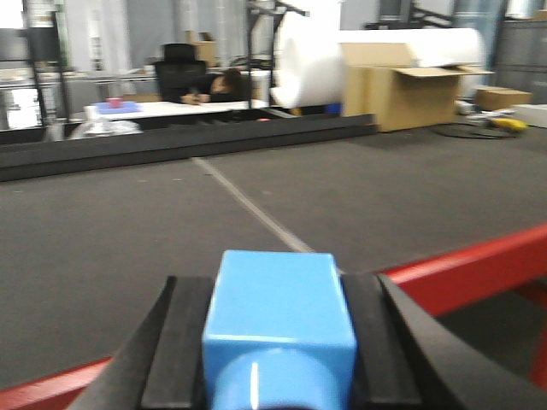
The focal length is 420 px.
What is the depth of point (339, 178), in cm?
115.5
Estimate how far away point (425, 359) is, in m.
0.078
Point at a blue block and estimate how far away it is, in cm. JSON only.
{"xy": [278, 298], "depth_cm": 9.3}
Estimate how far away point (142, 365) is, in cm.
8.2
